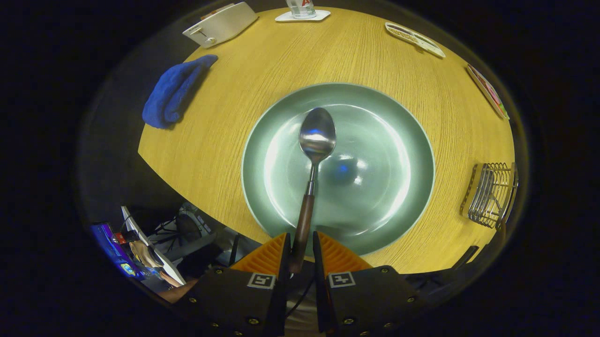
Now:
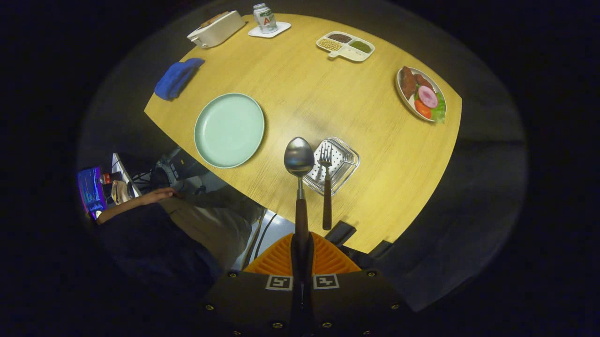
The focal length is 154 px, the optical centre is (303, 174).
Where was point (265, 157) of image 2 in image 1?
[427, 207]
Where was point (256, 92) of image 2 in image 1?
[366, 84]
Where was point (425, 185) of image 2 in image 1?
out of view
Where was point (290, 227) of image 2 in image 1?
hidden
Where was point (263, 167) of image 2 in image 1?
[424, 226]
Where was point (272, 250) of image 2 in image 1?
on the gripper
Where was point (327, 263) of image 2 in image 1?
on the gripper
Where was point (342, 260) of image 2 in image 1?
on the gripper
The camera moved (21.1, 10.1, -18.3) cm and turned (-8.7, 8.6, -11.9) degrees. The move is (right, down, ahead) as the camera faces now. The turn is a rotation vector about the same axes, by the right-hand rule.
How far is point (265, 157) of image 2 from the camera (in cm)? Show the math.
Same point in image 1: (427, 207)
Lens distortion: too large to triangulate
Depth ~ 35.4 cm
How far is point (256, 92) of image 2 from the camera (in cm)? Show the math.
Same point in image 1: (366, 84)
Lens distortion: too large to triangulate
Depth ~ 33.2 cm
